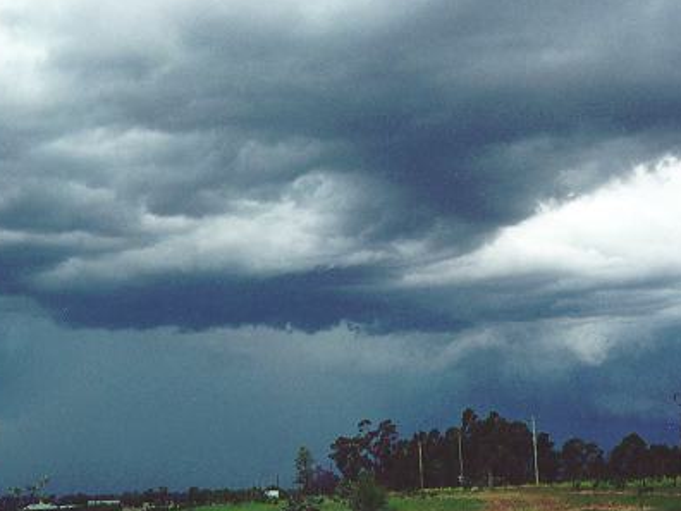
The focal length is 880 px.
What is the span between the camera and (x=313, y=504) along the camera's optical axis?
1993 inches

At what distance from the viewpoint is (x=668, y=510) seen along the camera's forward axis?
50.4m

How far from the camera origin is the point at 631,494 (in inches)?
2873

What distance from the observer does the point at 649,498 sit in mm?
64369

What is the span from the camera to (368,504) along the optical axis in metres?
50.4

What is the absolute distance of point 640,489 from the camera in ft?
245

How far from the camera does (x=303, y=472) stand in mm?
47524

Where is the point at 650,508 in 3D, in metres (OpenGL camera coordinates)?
(18.85, -15.40, -54.24)

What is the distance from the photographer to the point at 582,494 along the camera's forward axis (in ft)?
261

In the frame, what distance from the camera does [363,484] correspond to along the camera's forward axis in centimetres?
5158
